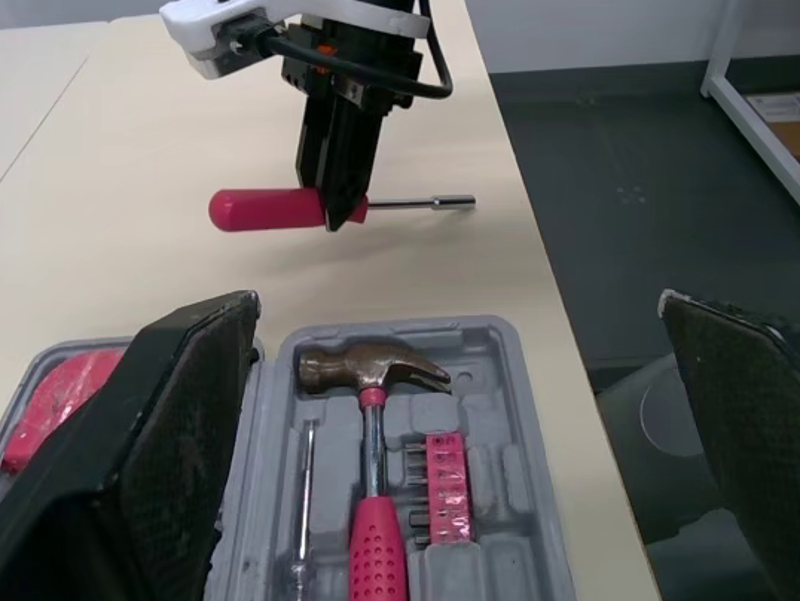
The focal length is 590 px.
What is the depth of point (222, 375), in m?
0.083
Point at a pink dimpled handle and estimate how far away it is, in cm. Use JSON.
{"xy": [376, 552], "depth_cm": 22.1}
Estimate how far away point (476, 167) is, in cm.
40.8
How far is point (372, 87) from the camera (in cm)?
25.8
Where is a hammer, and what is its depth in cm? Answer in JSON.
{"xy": [368, 369], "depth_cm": 27.9}
